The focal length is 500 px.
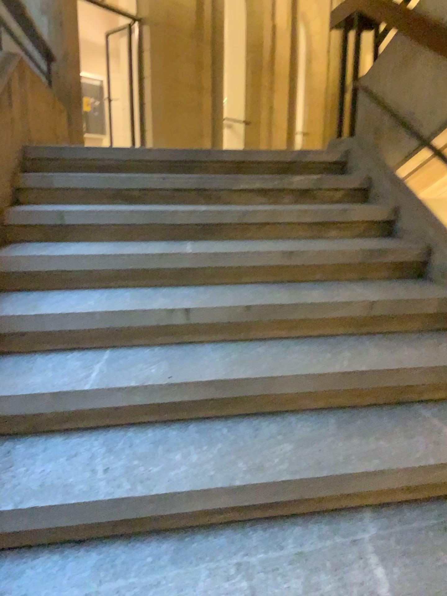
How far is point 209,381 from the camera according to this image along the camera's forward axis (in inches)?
61.4

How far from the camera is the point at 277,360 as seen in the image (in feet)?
5.50

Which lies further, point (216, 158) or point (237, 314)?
point (216, 158)

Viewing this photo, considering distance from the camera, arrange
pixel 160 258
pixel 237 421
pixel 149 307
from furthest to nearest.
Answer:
pixel 160 258, pixel 149 307, pixel 237 421

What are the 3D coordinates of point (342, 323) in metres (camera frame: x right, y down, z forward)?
(0.48, 0.13, 1.97)

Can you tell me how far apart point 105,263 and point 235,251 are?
21.9 inches

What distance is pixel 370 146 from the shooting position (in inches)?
118

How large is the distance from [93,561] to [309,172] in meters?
2.33

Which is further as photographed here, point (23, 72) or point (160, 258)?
point (23, 72)

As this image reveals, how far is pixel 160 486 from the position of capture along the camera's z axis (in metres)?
1.27

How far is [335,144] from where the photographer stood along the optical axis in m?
3.08

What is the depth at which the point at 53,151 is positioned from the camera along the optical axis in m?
2.74

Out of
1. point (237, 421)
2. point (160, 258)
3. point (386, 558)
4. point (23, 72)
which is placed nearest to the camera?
point (386, 558)

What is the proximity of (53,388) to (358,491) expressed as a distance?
0.93 meters

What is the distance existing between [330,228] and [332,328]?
771 mm

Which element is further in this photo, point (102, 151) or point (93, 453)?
point (102, 151)

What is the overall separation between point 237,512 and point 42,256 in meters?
1.30

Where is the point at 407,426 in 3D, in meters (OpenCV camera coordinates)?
(0.58, 0.42, 1.56)

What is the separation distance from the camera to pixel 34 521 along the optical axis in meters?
1.23

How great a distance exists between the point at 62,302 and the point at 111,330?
0.21 metres

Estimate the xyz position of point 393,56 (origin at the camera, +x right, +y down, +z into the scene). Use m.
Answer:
(1.03, -1.42, 3.00)

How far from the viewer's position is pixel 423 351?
5.81ft

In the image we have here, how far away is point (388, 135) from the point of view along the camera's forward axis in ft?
9.77
